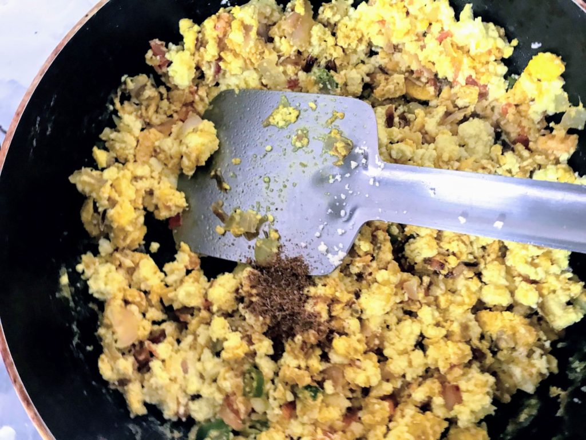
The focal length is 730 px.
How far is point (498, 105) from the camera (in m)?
0.313
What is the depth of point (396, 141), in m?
0.311
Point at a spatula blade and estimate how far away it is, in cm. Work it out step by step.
Position in the image: (281, 176)
Endpoints: (175, 234), (375, 125)
Apparent size = √((375 - 175)² + (234 - 125)²) = 228 px
Physical size ≈ 9.4 cm
Distance = focal length × physical size / apparent size = 730 × 9.4 / 228 = 30.1 cm
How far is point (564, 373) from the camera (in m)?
0.281
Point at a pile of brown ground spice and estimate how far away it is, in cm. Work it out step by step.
Position in the image: (284, 298)
Endpoints: (270, 264), (299, 334)
Apparent size = √((299 - 270)² + (334 - 264)²) = 76 px
Physical size ≈ 3.0 cm
Distance = focal length × physical size / apparent size = 730 × 3.0 / 76 = 28.8 cm
